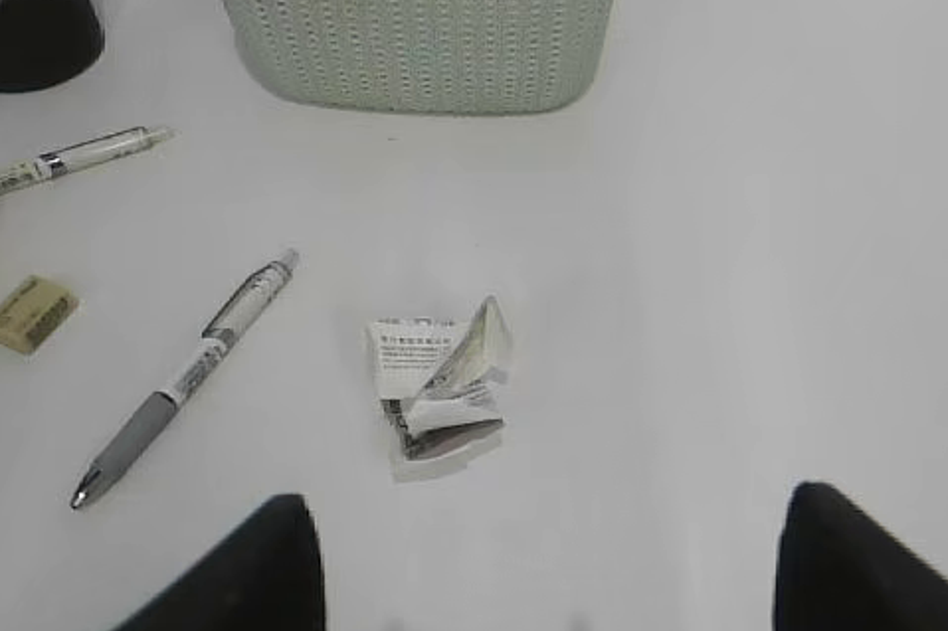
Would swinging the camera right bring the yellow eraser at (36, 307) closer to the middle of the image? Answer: No
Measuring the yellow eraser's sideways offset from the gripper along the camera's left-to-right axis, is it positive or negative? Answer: Negative
